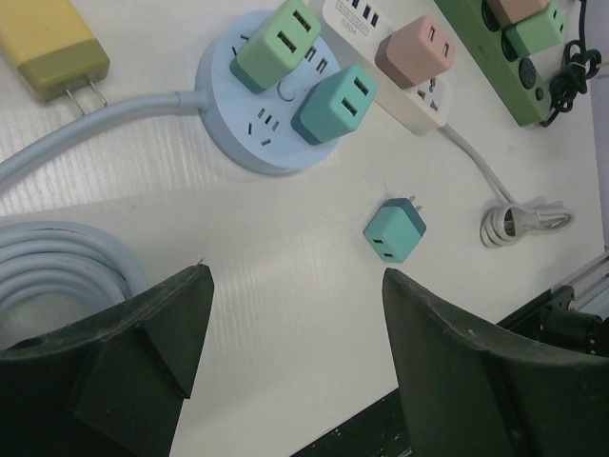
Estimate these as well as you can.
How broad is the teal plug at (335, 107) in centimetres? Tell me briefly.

Something like 5.6 cm.

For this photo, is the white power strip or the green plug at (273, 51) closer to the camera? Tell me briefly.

The green plug.

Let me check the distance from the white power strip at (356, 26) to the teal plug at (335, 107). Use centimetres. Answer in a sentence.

They're about 11.1 cm apart.

